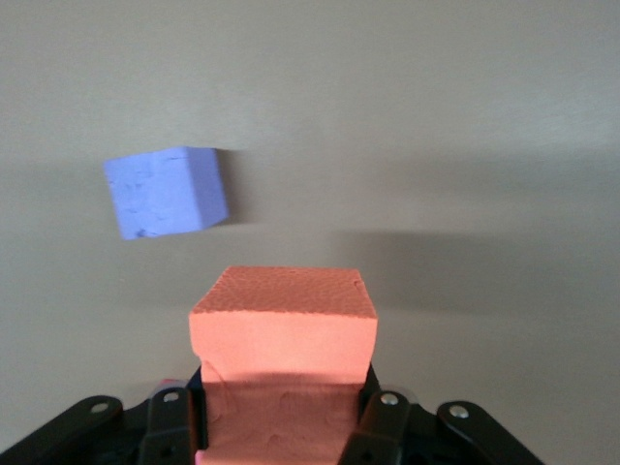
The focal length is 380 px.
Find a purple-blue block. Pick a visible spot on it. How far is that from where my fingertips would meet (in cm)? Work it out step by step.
Where the fingertips would meet: at (289, 378), depth ≈ 16.4 cm
Purple-blue block: at (167, 191), depth ≈ 26.0 cm
Ahead = object depth − fingertip depth = 26.0 − 16.4 = 9.6 cm
Right of the fingertips ≈ -9.1 cm
Down from the fingertips ≈ -9.4 cm
Distance = √(ahead² + right² + down²) = √(9.6² + (-9.1)² + (-9.4)²) = 16.2 cm
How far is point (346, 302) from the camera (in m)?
0.14
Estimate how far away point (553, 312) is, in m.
0.31
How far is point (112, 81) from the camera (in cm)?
30.5
